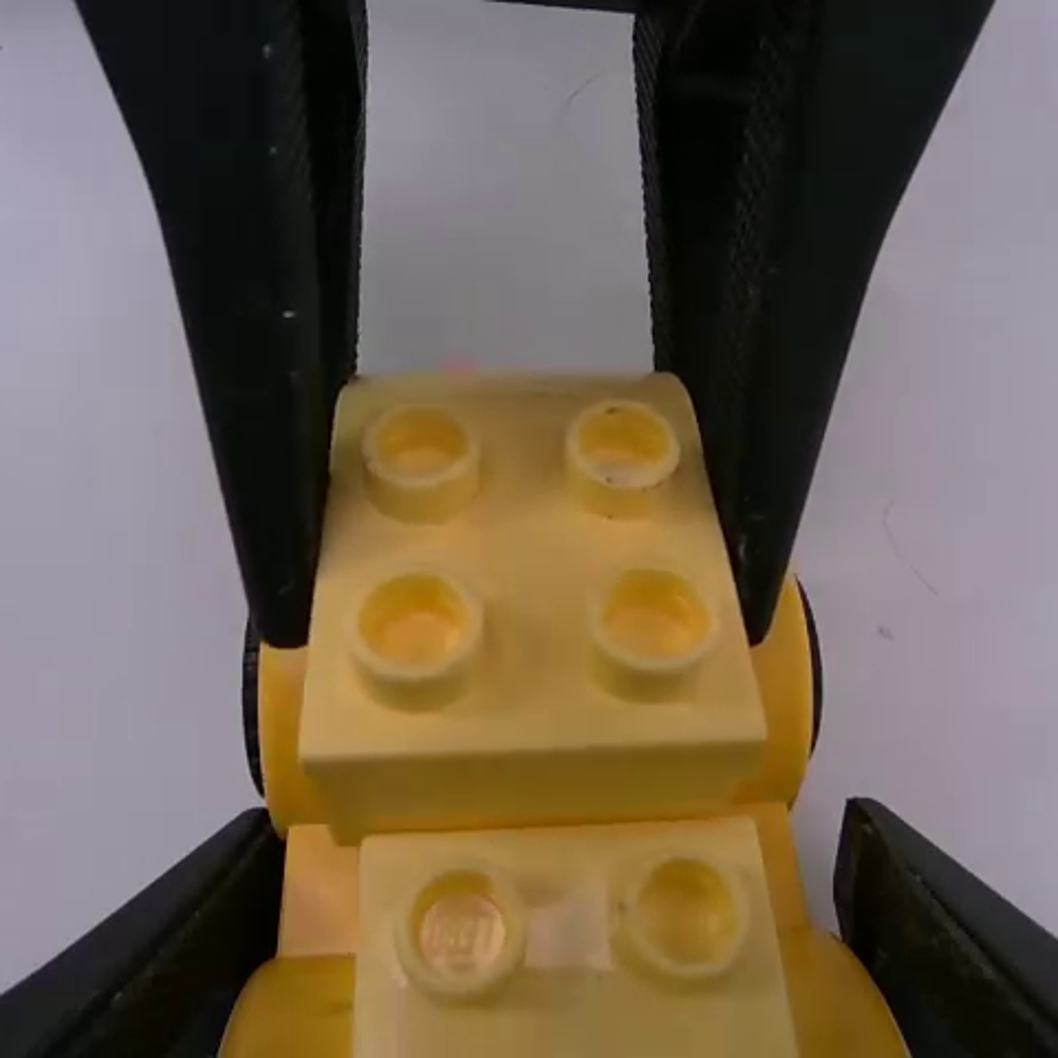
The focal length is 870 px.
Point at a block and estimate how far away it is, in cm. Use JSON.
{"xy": [530, 655], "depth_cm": 6.7}
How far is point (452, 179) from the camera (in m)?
0.176
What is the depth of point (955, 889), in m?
0.071
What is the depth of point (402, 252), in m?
0.163
